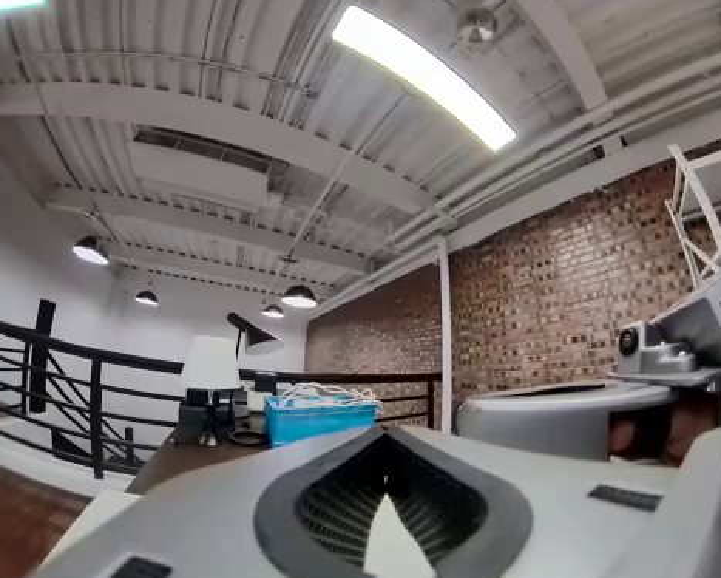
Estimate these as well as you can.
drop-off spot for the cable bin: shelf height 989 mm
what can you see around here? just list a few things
lamps, blue bin of white cables, black railing, brick wall, ceiling lights
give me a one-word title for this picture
loft
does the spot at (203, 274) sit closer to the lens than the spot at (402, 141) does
no
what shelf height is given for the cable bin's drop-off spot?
the shelf height given is 989 mm.
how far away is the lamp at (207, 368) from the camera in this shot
around 63 centimeters
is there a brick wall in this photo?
yes, there's a brick wall on the right side.
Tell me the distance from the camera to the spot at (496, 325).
around 189 centimeters
